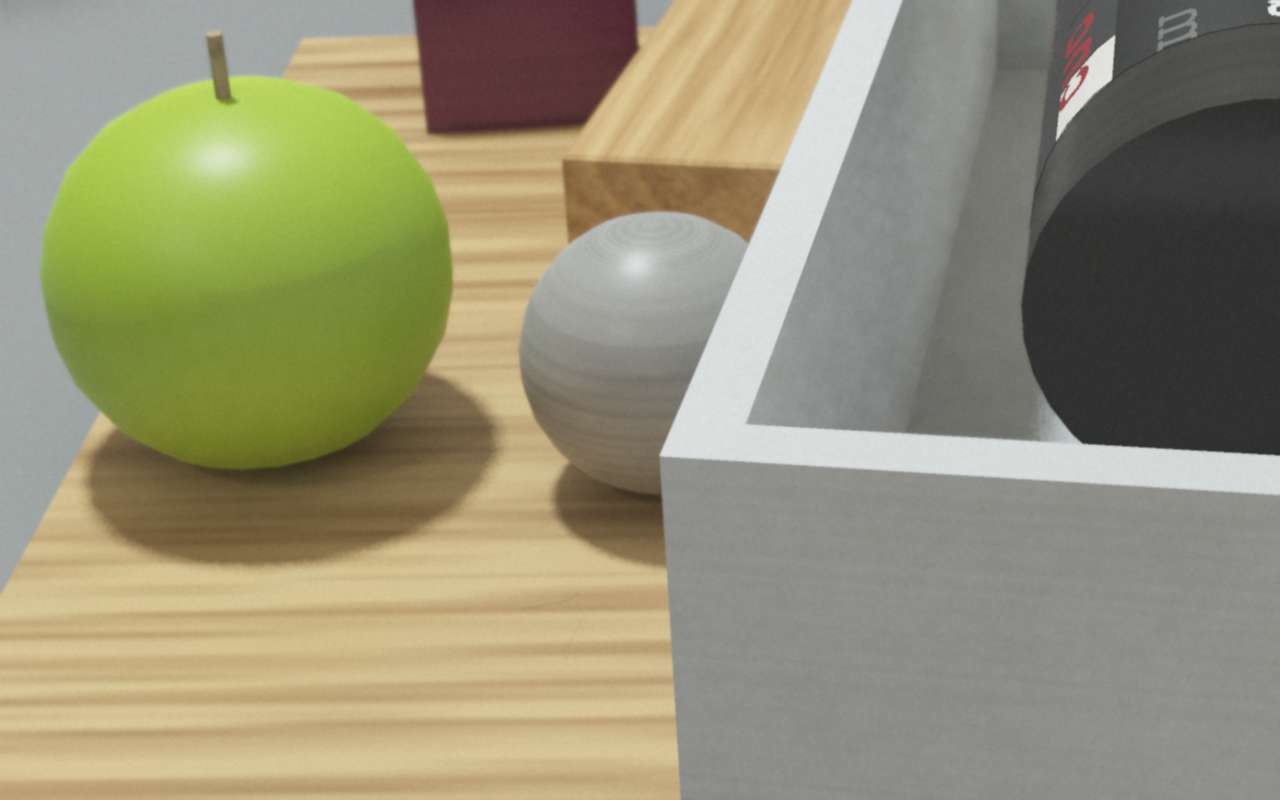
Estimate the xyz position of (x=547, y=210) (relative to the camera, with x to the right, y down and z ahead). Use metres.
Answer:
(-0.018, -0.037, 0.458)

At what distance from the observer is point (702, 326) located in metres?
0.335

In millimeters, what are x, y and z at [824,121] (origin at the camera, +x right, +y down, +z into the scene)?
(23, -35, 292)

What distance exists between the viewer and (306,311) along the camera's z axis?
34.2 centimetres

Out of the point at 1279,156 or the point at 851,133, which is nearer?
the point at 1279,156

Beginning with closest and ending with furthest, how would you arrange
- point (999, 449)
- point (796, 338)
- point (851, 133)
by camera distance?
point (999, 449)
point (796, 338)
point (851, 133)

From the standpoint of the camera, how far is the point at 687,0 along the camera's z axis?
0.479 metres

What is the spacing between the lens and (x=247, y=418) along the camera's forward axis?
0.348 meters

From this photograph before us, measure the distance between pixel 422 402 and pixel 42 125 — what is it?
17.0 cm

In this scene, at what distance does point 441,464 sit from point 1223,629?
179 mm

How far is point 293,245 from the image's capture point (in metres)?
0.340

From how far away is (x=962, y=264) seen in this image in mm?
419

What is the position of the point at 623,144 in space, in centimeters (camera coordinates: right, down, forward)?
(-0.3, -4.5, 41.3)

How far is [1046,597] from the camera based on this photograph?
219 millimetres

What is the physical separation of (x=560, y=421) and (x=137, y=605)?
6.7 centimetres

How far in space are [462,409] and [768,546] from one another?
171 millimetres

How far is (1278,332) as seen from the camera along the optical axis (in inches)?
9.20

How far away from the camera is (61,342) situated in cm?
35.6

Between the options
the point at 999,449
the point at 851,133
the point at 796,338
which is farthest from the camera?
the point at 851,133

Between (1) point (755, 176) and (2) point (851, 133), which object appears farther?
(1) point (755, 176)

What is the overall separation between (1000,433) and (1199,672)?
148mm

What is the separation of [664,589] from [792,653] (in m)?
0.110

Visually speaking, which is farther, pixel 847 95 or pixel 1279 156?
pixel 847 95
